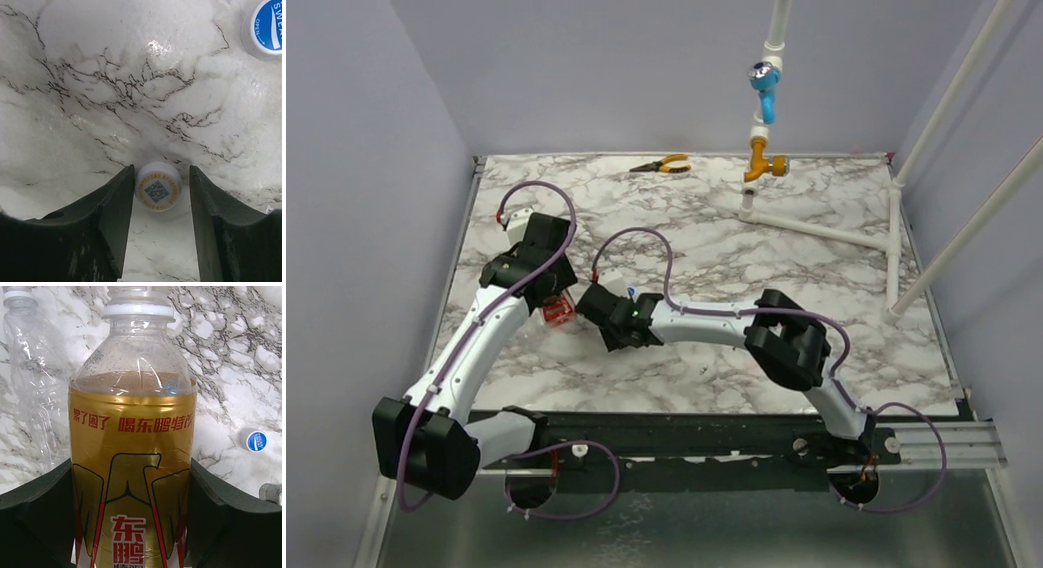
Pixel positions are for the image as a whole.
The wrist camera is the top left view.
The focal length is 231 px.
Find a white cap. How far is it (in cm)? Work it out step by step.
Position in the image: (158, 185)
Edge pixels: (158, 162), (158, 211)
Span in pixels = 211 - 162 = 49 px
Actual span ≈ 3.0 cm
Depth = focal length · actual span / span in pixels = 231 · 3.0 / 49 = 14.1 cm
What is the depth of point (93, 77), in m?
0.138
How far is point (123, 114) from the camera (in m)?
0.144
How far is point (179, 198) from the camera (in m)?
0.158
